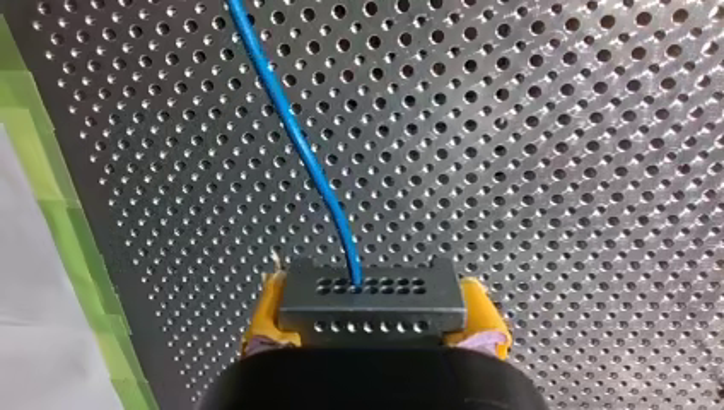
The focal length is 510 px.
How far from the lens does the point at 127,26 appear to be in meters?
0.347

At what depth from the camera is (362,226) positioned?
1.338 feet

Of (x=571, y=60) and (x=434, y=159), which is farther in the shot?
(x=434, y=159)

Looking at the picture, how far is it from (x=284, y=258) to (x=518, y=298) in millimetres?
198

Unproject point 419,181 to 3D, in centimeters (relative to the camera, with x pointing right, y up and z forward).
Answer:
(4.1, 2.8, 38.4)

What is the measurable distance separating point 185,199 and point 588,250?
318mm

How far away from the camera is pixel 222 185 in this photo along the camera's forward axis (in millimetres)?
404

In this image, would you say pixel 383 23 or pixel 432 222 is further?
pixel 432 222

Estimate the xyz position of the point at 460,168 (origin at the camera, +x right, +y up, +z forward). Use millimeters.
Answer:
(69, 37, 371)

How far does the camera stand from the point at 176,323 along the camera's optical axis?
1.625 feet

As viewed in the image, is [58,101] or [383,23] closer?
[383,23]

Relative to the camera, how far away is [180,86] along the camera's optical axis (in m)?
0.369

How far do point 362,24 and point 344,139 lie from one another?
80 mm

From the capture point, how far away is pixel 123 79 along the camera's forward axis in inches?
14.48

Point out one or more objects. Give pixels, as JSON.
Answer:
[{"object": "grey connector", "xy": [371, 299]}, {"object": "blue cable", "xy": [291, 128]}]

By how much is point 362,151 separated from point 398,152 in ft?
0.086

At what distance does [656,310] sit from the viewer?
16.26 inches

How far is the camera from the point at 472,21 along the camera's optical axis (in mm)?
317
